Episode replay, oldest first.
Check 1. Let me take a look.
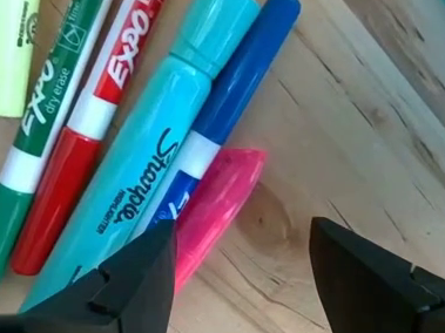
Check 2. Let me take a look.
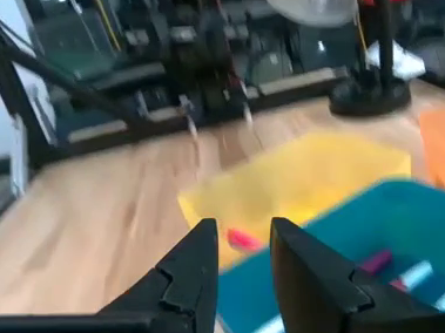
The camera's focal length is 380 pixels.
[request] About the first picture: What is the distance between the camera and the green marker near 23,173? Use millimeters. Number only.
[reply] 107
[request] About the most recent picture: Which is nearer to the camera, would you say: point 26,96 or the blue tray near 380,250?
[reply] blue tray near 380,250
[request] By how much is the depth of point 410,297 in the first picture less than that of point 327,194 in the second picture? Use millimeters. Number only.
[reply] 360
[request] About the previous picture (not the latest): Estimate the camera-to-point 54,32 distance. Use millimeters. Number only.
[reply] 108
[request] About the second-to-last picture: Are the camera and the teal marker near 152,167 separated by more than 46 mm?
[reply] yes
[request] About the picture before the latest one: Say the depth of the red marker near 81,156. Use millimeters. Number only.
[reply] 107
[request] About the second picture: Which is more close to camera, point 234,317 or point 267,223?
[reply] point 234,317
